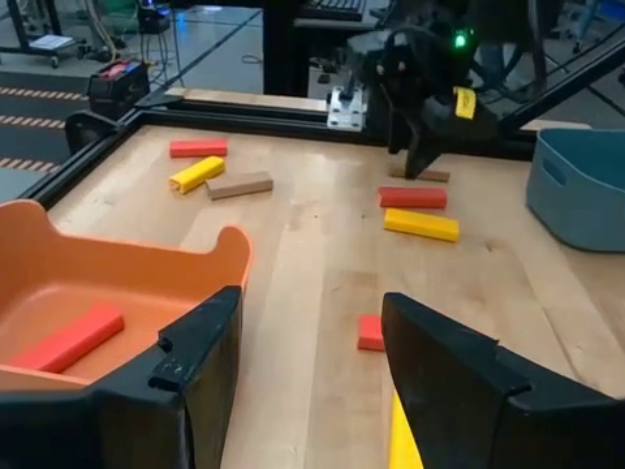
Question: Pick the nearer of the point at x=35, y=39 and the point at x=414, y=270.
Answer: The point at x=414, y=270.

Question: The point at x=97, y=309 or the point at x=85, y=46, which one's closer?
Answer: The point at x=97, y=309.

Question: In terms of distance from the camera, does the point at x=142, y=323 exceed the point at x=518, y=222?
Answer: No.

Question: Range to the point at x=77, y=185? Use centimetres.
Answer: 47.9 cm.

